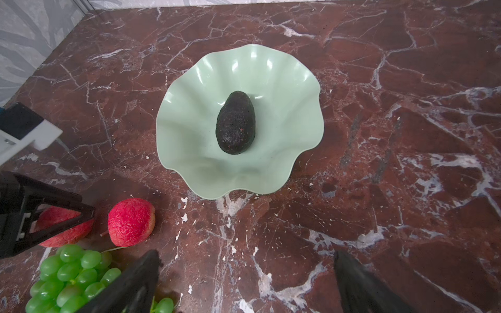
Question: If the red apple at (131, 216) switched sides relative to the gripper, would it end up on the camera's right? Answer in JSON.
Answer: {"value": "yes"}

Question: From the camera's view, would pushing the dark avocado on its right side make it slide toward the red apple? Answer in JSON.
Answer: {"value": "yes"}

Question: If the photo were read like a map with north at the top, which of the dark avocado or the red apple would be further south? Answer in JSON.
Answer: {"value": "the red apple"}

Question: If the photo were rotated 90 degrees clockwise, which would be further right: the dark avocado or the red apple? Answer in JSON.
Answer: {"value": "the dark avocado"}

